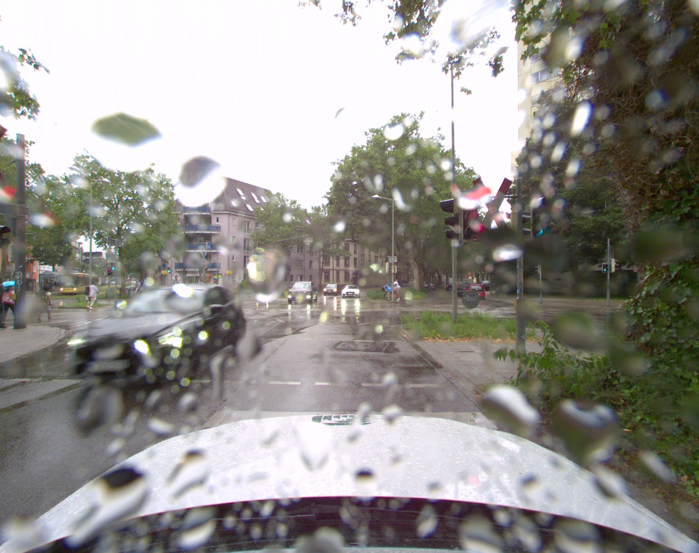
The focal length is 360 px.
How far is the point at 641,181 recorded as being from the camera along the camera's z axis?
28606 millimetres

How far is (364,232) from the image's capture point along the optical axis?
49609 mm

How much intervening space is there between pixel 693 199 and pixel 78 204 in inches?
1847

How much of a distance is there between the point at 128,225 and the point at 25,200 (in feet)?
121

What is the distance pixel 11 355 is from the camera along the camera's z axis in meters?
7.33

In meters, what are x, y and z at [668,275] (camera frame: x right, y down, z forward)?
(31.74, -0.12, 37.13)

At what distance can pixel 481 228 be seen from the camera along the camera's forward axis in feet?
23.5

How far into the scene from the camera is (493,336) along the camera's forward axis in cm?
936

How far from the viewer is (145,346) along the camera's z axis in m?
5.37

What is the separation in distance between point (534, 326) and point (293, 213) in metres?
50.3

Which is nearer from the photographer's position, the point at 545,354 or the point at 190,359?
the point at 190,359

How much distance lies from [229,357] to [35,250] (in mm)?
5563

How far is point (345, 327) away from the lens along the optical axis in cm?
1143

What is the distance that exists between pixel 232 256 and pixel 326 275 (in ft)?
85.1

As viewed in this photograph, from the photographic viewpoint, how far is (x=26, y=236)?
7.84m

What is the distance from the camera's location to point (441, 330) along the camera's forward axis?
9771 mm

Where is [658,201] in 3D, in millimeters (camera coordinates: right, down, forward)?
(22269, -5315, 26834)

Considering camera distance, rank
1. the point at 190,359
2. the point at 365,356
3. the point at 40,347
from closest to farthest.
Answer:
the point at 190,359 → the point at 40,347 → the point at 365,356

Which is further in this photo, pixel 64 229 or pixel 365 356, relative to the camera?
pixel 64 229

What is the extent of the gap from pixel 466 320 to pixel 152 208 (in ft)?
118

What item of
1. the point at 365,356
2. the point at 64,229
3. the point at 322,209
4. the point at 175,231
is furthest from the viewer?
the point at 322,209

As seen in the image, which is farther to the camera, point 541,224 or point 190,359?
point 541,224

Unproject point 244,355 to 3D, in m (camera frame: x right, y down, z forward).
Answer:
(-2.14, 1.58, 7.16)
